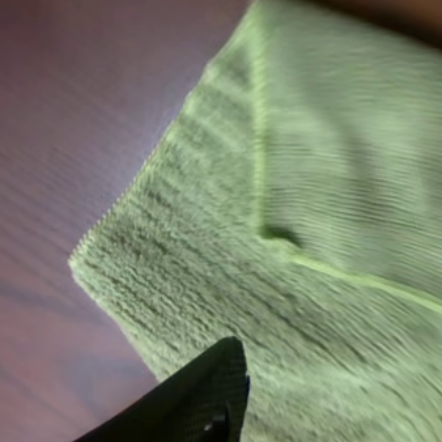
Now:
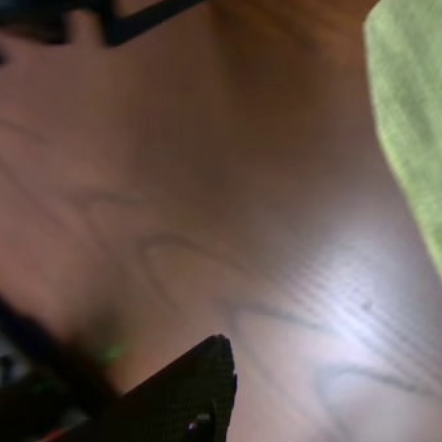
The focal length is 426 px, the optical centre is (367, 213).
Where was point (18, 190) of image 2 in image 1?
out of view
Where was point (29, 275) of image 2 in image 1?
out of view
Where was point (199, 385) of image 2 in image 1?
on the gripper
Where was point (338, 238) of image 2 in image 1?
[82, 175]
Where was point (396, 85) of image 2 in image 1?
out of view
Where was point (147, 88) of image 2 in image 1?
out of view
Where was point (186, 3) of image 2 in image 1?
out of view
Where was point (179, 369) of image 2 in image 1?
on the gripper
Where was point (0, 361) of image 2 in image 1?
out of view
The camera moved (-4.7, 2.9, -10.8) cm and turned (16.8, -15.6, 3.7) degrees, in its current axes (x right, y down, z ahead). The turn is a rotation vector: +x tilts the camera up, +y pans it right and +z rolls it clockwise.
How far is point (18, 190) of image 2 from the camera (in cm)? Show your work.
Match in image 1: out of view, so can't triangulate
Estimated depth ≈ 46.2 cm
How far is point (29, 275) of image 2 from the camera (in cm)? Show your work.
Match in image 1: out of view, so can't triangulate
Estimated depth ≈ 46.5 cm
